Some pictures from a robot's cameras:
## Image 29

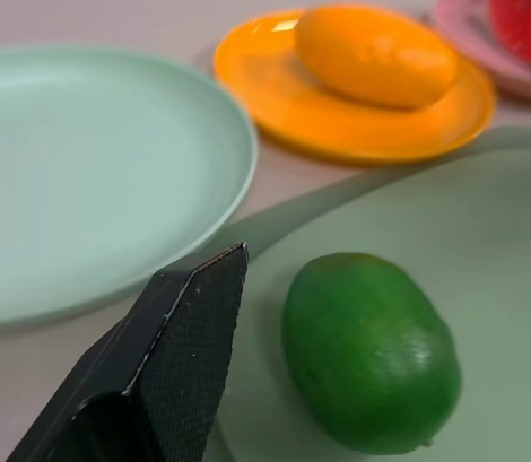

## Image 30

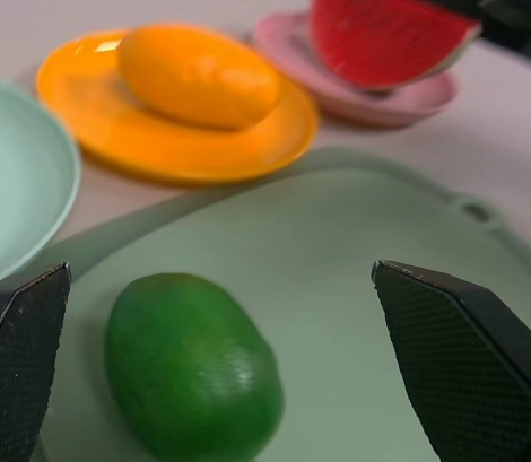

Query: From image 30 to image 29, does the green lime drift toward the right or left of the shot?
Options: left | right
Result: right
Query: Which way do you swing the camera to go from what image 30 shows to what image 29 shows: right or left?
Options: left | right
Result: left
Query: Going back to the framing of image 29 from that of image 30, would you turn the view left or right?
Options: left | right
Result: left
